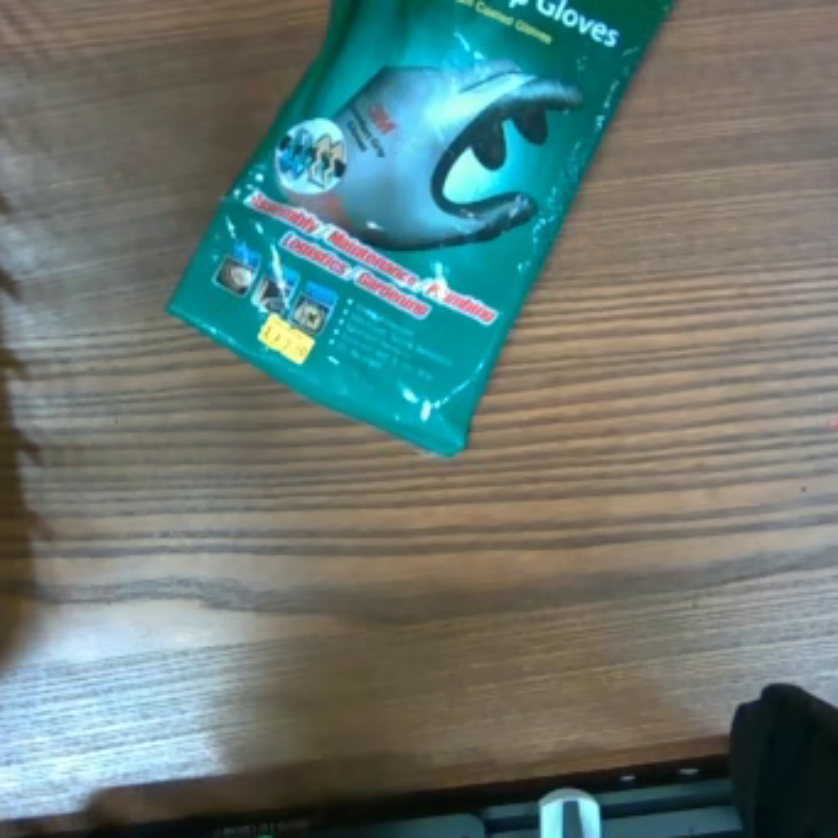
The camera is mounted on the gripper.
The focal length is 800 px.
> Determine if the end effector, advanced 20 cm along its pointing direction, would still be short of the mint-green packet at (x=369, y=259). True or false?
True
